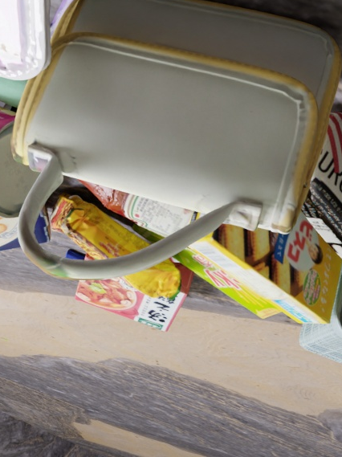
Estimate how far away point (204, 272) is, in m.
0.651
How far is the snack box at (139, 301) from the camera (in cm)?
81.3
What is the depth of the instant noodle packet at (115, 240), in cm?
69.6
